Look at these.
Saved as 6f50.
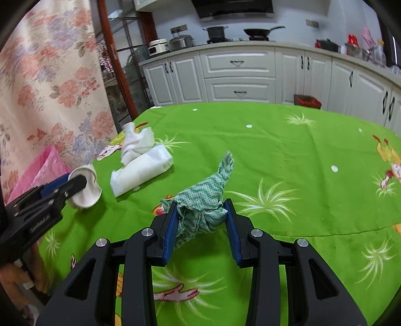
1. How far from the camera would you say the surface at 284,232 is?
From the lens, the surface at 284,232 is about 0.118 meters away.
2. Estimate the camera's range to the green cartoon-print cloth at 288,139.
The range from the camera to the green cartoon-print cloth at 288,139 is 0.209 meters.
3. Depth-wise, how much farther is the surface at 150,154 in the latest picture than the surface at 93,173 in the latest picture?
Relative to the camera, the surface at 150,154 in the latest picture is deeper than the surface at 93,173 in the latest picture by 0.041 meters.
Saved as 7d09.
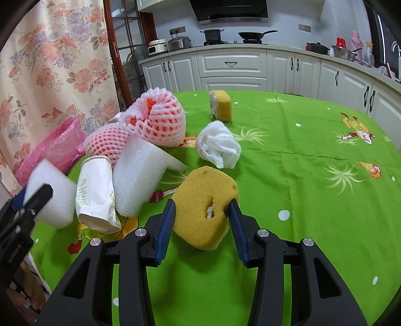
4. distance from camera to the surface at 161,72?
The surface at 161,72 has a depth from the camera of 1.608 meters.
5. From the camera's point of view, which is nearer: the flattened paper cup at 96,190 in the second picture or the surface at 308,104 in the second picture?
Comparing the flattened paper cup at 96,190 in the second picture and the surface at 308,104 in the second picture, the smaller distance from the camera belongs to the flattened paper cup at 96,190 in the second picture.
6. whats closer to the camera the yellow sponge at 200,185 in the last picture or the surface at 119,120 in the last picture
When the yellow sponge at 200,185 in the last picture and the surface at 119,120 in the last picture are compared by distance to the camera, the closer is the yellow sponge at 200,185 in the last picture.
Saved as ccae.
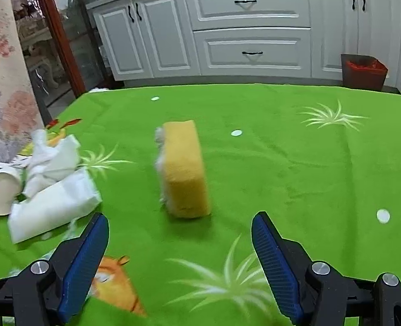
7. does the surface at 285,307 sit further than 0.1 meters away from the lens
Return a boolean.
False
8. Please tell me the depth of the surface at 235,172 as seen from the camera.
In this image, the depth of the surface at 235,172 is roughly 0.213 meters.
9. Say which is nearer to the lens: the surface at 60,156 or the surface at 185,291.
Checking the surface at 60,156 against the surface at 185,291, the one with less depth is the surface at 185,291.
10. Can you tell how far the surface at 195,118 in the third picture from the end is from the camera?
The z-distance from the camera to the surface at 195,118 in the third picture from the end is 0.314 meters.
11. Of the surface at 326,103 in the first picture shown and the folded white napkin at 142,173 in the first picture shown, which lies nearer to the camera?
Between the surface at 326,103 in the first picture shown and the folded white napkin at 142,173 in the first picture shown, the lens is nearest to the folded white napkin at 142,173 in the first picture shown.
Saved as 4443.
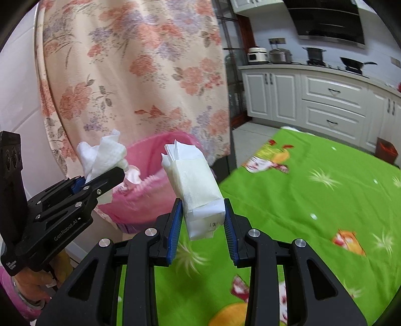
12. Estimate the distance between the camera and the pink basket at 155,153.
Relative to the camera, the pink basket at 155,153 sits at a depth of 0.418 meters.
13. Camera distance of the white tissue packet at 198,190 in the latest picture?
Along the camera's viewing axis, the white tissue packet at 198,190 in the latest picture is 0.113 meters out.
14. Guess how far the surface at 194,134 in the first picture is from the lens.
From the lens, the surface at 194,134 in the first picture is about 0.268 meters away.
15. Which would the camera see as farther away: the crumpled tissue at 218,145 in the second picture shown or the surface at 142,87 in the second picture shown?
For the crumpled tissue at 218,145 in the second picture shown versus the surface at 142,87 in the second picture shown, the deeper object is the surface at 142,87 in the second picture shown.
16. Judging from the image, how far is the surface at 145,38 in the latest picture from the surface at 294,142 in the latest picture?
From the surface at 145,38 in the latest picture to the surface at 294,142 in the latest picture it is 0.523 meters.
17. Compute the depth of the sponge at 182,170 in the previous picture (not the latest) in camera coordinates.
By my estimate, the sponge at 182,170 in the previous picture (not the latest) is 0.156 meters from the camera.
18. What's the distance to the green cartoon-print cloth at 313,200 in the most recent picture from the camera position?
By my estimate, the green cartoon-print cloth at 313,200 in the most recent picture is 0.206 meters from the camera.
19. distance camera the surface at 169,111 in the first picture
Seen from the camera, the surface at 169,111 in the first picture lies at a depth of 0.372 meters.
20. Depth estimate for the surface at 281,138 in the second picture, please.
The distance from the camera to the surface at 281,138 in the second picture comes out to 0.221 meters.
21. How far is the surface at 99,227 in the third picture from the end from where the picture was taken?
From the lens, the surface at 99,227 in the third picture from the end is about 0.129 meters away.
